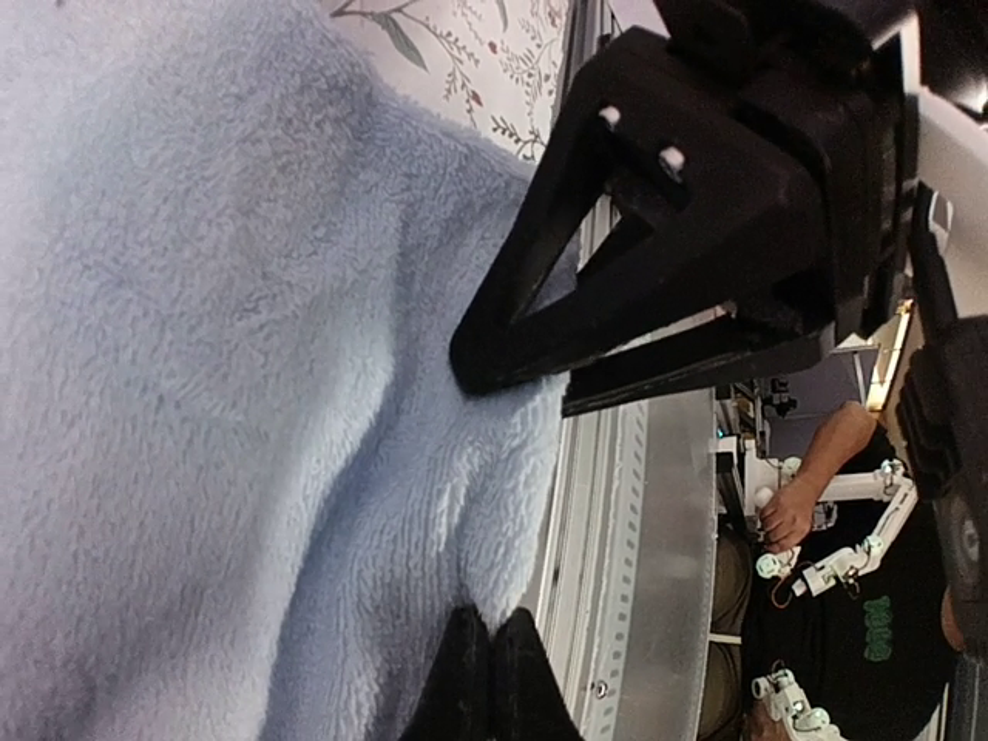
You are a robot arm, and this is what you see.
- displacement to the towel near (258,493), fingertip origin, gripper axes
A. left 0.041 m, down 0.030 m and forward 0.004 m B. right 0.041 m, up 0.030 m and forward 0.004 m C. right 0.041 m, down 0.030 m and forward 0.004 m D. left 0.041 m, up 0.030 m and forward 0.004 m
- D.
